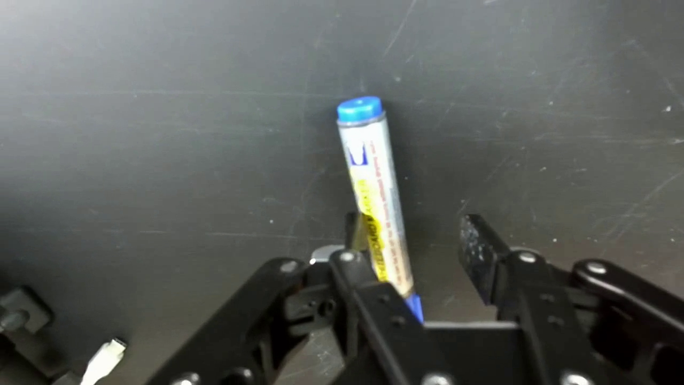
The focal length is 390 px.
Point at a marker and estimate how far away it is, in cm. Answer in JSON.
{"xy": [377, 198], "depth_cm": 16.1}
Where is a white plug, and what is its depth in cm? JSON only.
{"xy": [104, 361], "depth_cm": 21.1}
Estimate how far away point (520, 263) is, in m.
0.122
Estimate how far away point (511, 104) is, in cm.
16.2
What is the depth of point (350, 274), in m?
0.115
